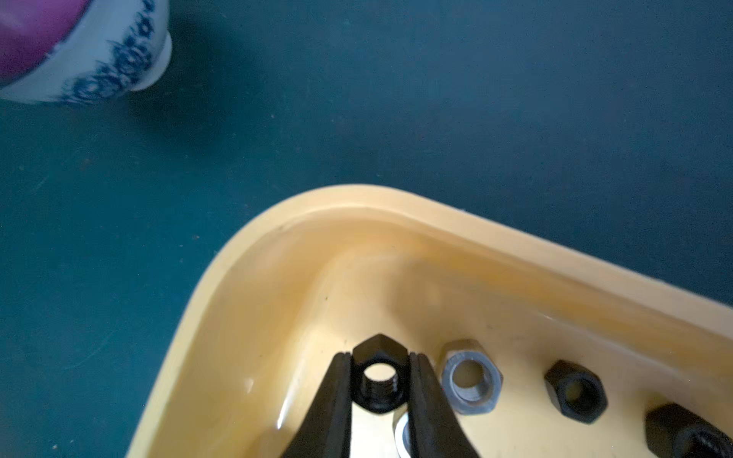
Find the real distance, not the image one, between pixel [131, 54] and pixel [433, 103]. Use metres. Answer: Roughly 0.150 metres
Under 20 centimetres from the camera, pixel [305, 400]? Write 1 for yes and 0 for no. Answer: 1
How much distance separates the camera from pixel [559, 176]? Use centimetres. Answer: Roughly 12.7 centimetres
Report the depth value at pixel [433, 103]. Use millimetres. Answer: Roughly 141 millimetres
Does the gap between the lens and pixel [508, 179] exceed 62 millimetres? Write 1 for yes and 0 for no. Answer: 1
